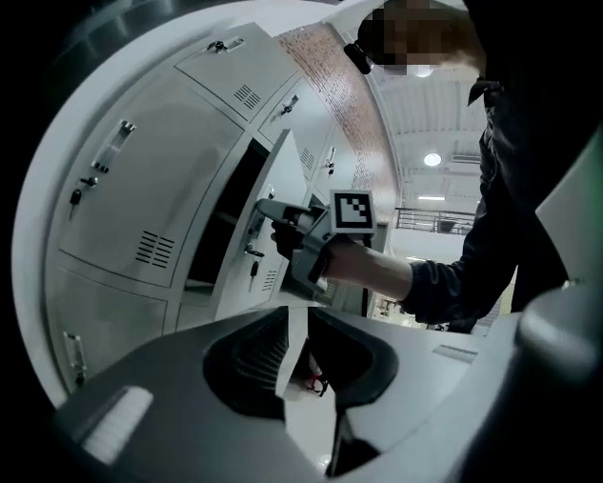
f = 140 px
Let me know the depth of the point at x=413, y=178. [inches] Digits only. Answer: 196.1
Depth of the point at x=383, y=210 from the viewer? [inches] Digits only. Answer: 133.3
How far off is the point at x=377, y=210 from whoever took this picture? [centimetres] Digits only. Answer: 291.3
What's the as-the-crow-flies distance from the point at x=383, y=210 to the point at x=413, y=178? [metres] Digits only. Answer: 3.686
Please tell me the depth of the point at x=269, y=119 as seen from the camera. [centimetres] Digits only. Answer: 34.5
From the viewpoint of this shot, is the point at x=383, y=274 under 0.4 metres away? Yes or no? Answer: Yes.
